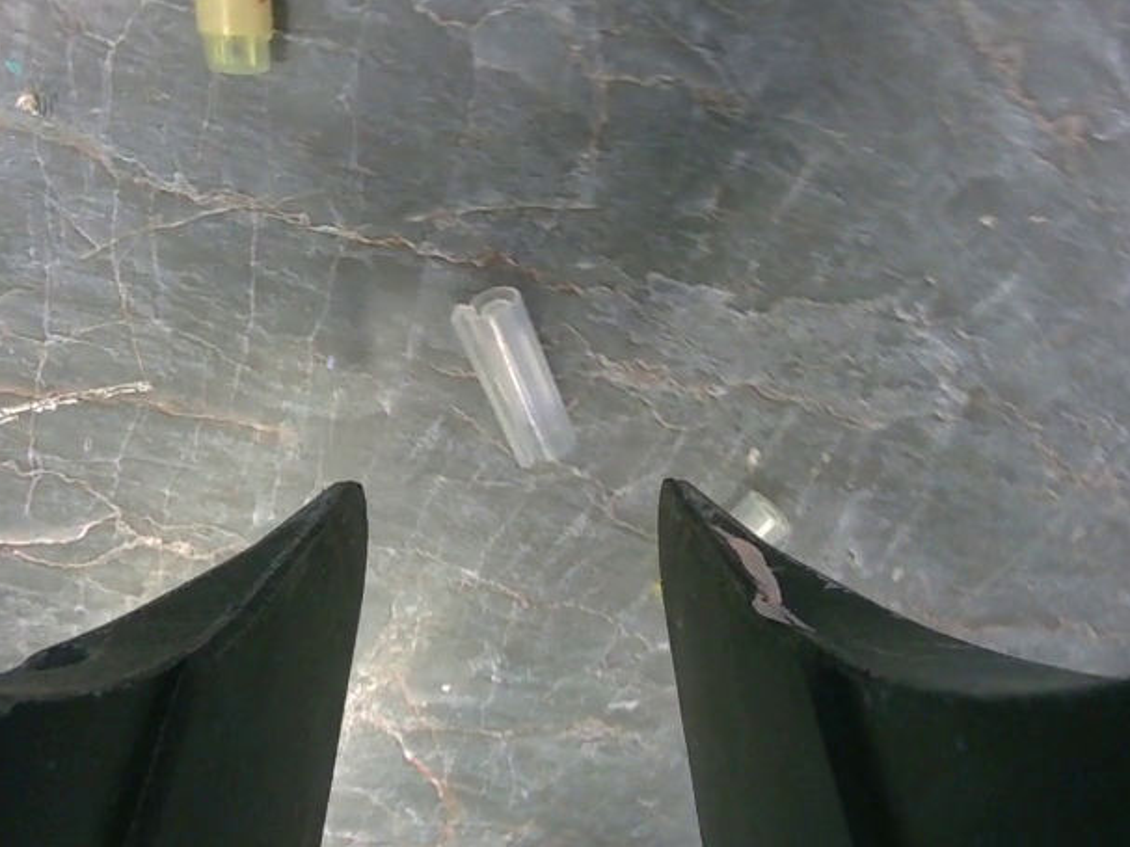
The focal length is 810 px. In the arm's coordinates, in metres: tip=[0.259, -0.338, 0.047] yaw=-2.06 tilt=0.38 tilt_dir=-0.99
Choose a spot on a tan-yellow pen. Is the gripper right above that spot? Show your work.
Tan-yellow pen: at (229, 45)
Going straight down, the gripper lands at: (479, 403)
Offset right in the picture ~ -0.039 m
Offset up in the picture ~ 0.077 m
Picture right, in the arm's axes = (cos(yaw), sin(yaw)) = (cos(-2.06), sin(-2.06)) = (-0.470, -0.883)
Picture up, in the arm's axes = (-sin(yaw), cos(yaw)) = (0.883, -0.470)
Move = offset right * picture right + offset up * picture up = -0.039 * (-0.470, -0.883) + 0.077 * (0.883, -0.470) = (0.086, -0.002) m
New position = tip + move = (0.259, -0.338) + (0.086, -0.002) = (0.345, -0.340) m
Length of the move = sqrt(0.086**2 + (-0.002)**2) = 0.086 m
Lined up (within 0.02 m)? 0.086 >= 0.02, so no
